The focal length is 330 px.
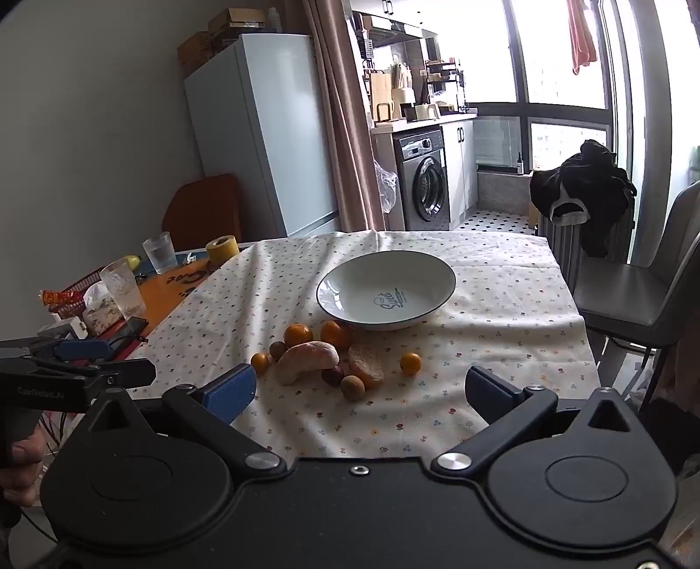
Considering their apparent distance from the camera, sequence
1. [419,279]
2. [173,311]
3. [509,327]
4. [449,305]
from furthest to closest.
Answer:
[173,311] > [419,279] > [449,305] > [509,327]

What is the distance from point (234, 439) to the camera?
63 mm

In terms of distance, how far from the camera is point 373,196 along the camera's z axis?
1.580m

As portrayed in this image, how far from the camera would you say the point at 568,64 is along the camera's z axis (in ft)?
5.825

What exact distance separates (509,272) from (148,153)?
5.046 feet

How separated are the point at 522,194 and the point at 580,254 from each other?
161.5cm

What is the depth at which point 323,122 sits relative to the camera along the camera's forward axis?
1330 millimetres

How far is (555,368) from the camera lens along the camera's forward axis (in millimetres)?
327

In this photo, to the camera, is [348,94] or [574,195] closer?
[574,195]

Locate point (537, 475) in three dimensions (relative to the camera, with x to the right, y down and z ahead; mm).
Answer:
(33, 35, 47)

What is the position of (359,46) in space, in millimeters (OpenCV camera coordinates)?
(2, -1379, 1482)

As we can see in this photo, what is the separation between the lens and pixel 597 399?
0.068 metres

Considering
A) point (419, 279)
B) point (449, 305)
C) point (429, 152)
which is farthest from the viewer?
point (429, 152)

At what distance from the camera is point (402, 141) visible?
1773mm

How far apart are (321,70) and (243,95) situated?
1.298 ft

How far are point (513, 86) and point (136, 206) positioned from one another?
294.3 centimetres

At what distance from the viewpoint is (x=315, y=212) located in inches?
55.66

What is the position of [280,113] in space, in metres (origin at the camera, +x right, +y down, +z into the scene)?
(-0.315, -0.694, 1.136)

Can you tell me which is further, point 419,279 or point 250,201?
point 250,201

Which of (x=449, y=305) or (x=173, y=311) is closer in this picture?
(x=449, y=305)

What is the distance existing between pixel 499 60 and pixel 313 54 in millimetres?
2002

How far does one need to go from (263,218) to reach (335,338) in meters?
1.051

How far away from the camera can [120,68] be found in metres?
0.917
